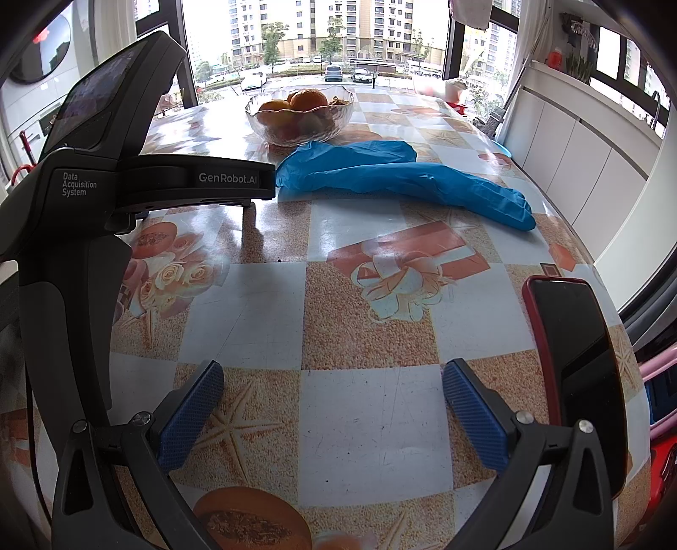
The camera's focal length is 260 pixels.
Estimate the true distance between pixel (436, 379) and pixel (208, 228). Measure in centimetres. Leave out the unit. 17.7
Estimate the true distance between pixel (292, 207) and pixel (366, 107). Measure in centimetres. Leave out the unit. 30.2
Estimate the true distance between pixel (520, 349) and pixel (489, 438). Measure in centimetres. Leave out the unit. 7.7
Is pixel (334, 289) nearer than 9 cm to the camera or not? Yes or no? no
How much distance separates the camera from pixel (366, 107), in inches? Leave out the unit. 13.7
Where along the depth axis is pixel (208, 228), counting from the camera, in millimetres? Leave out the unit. 174
